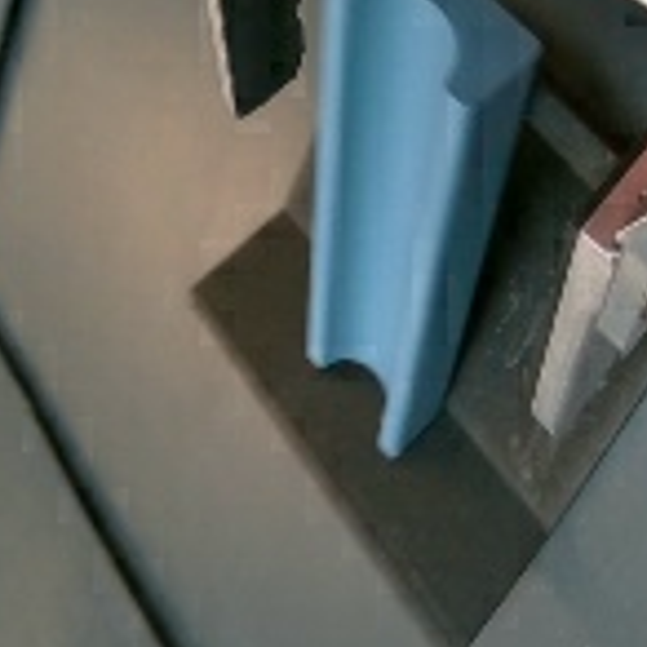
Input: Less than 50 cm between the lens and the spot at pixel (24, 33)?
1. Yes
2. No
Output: 1.
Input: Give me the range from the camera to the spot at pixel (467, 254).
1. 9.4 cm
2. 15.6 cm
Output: 2.
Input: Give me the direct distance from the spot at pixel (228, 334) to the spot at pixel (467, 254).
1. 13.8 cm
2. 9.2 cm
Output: 2.
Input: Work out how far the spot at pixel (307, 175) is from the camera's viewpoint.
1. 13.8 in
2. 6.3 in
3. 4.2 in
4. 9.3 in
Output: 4.
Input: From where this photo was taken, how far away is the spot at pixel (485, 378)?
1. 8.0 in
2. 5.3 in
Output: 1.
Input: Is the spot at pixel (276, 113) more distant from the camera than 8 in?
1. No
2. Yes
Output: 2.
